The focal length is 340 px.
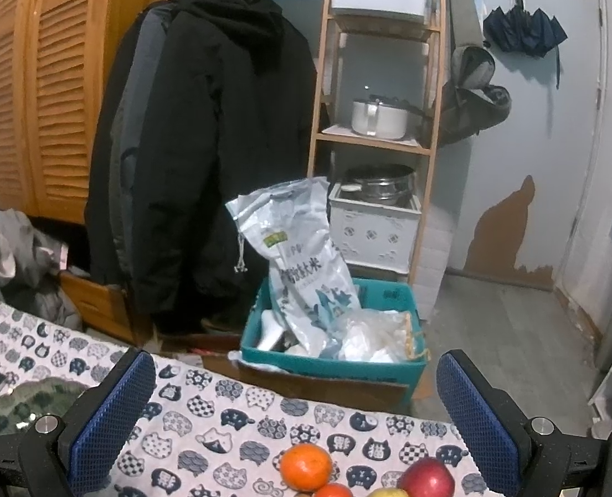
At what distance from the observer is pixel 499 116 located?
681 mm

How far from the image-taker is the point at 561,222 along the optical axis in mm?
1409

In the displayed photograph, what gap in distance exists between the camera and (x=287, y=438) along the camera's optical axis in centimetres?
41.8

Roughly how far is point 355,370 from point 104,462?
567 millimetres

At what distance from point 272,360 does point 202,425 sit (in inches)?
8.12

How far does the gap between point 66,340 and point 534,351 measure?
5.009ft

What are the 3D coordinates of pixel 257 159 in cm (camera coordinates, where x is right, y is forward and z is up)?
(-10.1, 70.3, 19.0)

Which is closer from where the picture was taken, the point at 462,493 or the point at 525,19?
the point at 462,493

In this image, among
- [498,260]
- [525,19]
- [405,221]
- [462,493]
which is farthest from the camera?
[498,260]

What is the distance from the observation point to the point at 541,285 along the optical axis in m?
1.552

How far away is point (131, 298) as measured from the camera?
0.945 meters

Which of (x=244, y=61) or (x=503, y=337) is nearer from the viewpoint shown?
(x=244, y=61)

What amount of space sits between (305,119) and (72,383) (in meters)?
0.797

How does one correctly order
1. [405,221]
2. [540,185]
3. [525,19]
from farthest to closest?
[540,185], [525,19], [405,221]

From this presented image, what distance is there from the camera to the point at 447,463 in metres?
0.371

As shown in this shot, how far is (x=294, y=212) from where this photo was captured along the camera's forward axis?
2.290 feet

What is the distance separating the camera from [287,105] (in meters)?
0.817

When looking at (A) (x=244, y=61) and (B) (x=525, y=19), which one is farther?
(B) (x=525, y=19)

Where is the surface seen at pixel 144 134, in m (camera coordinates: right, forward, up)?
(-0.325, 0.613, 0.234)

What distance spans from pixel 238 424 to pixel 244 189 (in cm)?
45.5

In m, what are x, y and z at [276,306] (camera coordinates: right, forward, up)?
(-0.061, 0.686, -0.118)

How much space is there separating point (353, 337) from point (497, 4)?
1507 mm

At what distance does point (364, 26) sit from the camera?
0.782 metres
